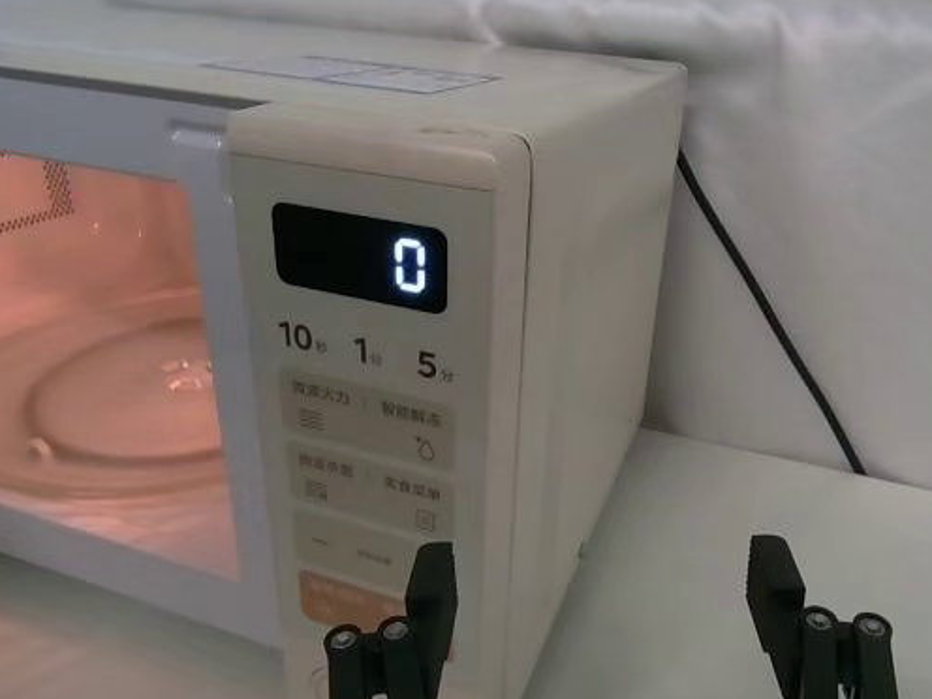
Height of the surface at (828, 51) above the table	269 millimeters
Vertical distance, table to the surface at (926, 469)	17 millimeters
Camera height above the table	286 millimeters
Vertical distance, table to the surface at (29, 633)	0 millimeters
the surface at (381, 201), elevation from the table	234 millimeters
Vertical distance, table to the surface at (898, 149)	221 millimeters
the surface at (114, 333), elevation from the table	61 millimeters
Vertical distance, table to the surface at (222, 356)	177 millimeters
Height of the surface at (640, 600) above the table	0 millimeters
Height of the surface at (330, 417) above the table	165 millimeters
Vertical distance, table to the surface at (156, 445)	56 millimeters
